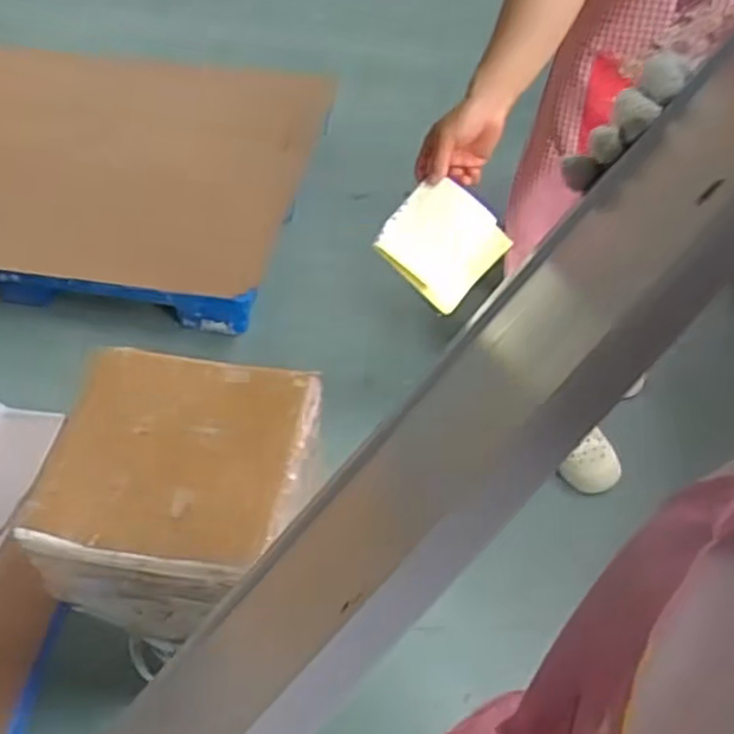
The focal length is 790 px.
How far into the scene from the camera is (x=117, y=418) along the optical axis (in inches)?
38.66

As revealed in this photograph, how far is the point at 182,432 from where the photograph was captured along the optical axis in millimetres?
985

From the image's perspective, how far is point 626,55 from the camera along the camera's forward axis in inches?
40.50

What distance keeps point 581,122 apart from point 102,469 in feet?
2.608

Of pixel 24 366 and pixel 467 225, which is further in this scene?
pixel 24 366

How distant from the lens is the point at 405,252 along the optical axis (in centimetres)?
98.5

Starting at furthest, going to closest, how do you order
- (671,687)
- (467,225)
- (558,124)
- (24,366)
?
(24,366)
(558,124)
(467,225)
(671,687)

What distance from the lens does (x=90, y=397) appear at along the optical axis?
987 mm

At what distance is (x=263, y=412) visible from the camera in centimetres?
100.4

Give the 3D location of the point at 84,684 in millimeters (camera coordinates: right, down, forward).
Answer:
(-497, 560, 1384)

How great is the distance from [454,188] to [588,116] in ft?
0.836

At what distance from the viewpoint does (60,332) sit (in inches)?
77.51

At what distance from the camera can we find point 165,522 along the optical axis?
2.968 ft

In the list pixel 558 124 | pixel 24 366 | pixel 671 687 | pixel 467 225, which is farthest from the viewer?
pixel 24 366

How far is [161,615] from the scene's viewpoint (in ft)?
3.192

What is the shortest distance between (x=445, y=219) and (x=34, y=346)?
1.329m

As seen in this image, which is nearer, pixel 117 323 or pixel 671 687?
pixel 671 687

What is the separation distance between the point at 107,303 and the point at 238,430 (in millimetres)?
1121

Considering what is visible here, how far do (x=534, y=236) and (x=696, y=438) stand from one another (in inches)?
22.78

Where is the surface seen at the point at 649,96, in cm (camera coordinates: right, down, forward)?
(15.1, -14.5, 42.2)

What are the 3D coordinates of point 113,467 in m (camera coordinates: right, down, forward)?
(-0.307, 0.121, 0.949)

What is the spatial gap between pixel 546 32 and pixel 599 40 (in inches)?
3.89

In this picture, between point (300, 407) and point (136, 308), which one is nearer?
point (300, 407)
